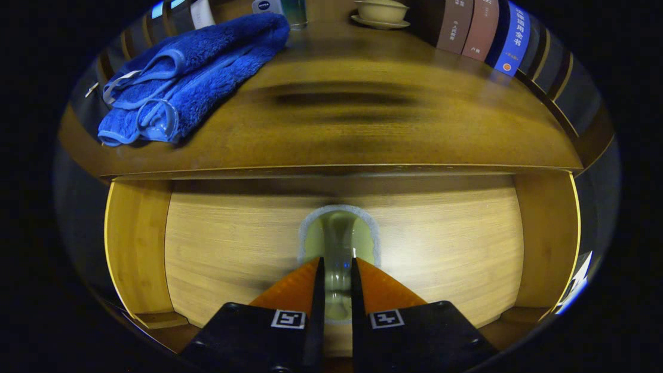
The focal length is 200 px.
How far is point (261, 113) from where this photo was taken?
0.293 ft

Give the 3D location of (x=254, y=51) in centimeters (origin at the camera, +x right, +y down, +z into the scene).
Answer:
(-6.2, -11.9, 10.7)

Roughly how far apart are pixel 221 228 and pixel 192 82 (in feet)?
0.561

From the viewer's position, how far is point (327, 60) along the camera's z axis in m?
0.113

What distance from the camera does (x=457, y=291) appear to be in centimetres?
14.7

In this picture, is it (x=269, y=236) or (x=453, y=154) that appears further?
(x=269, y=236)

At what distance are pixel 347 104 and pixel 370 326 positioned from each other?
0.113 m

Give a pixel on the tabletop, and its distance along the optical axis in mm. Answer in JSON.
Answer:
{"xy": [370, 128], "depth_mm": 80}

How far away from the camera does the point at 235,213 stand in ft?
0.630

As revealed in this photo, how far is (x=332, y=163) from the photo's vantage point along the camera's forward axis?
74 millimetres

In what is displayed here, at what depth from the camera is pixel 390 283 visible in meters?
0.099

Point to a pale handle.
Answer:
(338, 235)

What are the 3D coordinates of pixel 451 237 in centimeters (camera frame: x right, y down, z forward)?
(12.3, 6.1, 16.8)

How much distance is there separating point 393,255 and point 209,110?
0.652 ft

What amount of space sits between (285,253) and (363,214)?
0.087 meters

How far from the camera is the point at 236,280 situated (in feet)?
0.552

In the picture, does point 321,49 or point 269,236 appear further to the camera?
point 269,236

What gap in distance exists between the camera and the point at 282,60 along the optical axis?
0.119 m

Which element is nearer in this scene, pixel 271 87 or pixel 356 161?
pixel 356 161
